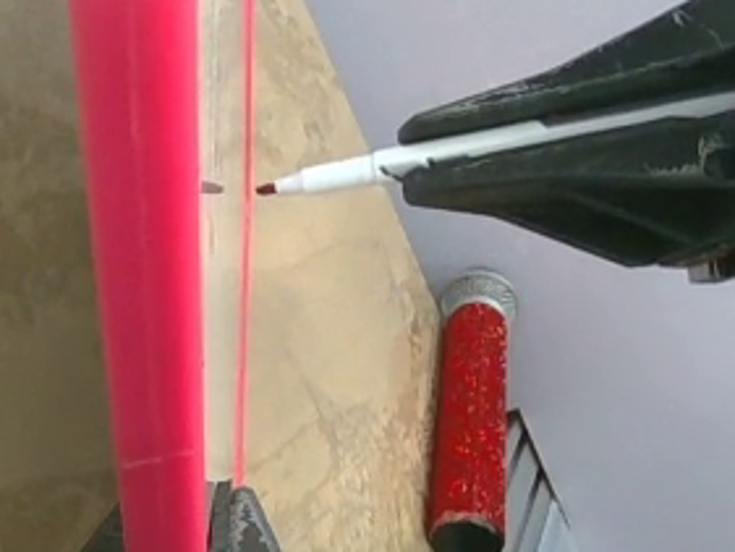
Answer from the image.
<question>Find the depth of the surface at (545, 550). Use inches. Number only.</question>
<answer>27.3</answer>
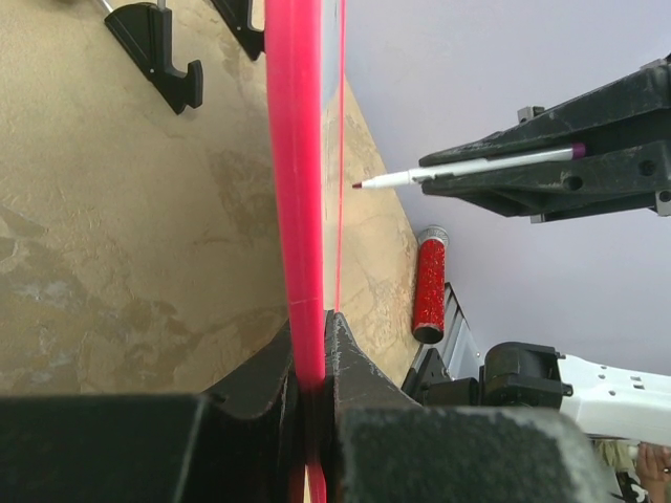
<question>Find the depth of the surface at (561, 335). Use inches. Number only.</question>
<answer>27.2</answer>
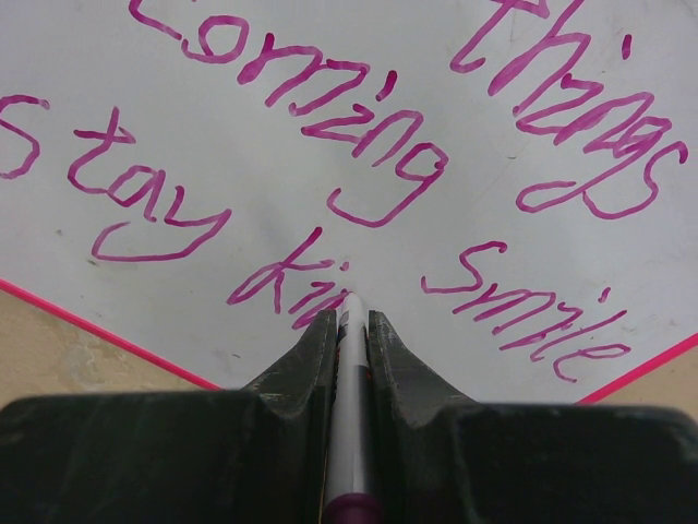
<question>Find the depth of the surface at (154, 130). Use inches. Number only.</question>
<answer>5.8</answer>
